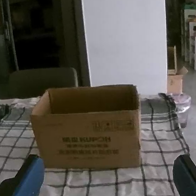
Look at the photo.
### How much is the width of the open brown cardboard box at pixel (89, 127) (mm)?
roughly 228 mm

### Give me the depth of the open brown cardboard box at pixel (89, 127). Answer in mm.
Depth: 436 mm.

